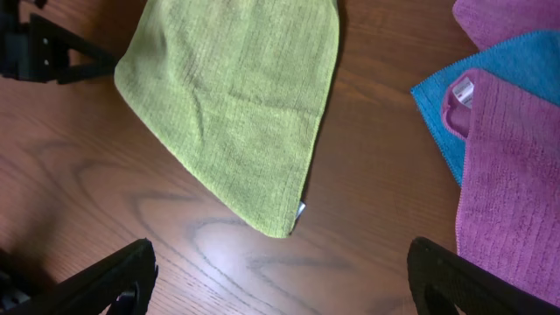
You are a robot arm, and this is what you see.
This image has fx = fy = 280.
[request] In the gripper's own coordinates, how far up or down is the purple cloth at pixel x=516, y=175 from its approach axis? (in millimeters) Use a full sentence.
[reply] For the arm to point straight at the purple cloth at pixel x=516, y=175, its up/down shift in the tool frame is 50 mm down.
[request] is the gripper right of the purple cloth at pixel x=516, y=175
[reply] no
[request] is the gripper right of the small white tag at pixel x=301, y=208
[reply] no
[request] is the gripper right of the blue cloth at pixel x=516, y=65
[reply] no
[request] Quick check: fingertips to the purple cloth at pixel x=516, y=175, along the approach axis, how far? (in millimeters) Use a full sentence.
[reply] Along the gripper's pointing direction, the purple cloth at pixel x=516, y=175 lies ahead of the fingertips by 153 mm.
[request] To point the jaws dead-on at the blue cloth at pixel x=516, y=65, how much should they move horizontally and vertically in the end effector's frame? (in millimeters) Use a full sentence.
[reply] To line the gripper up with the blue cloth at pixel x=516, y=65 in its own frame, it should move 230 mm to the right and 38 mm up.
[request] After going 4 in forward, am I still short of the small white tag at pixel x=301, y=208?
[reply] yes
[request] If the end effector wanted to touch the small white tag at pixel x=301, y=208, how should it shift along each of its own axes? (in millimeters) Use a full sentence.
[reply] The fingertips will meet the small white tag at pixel x=301, y=208 after a gripper-frame move of 26 mm to the right, 119 mm down and 200 mm forward.
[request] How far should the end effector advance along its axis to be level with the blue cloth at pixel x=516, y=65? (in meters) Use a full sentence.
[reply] Only counting the approach direction, the blue cloth at pixel x=516, y=65 is forward of the fingertip plane by 0.214 m.
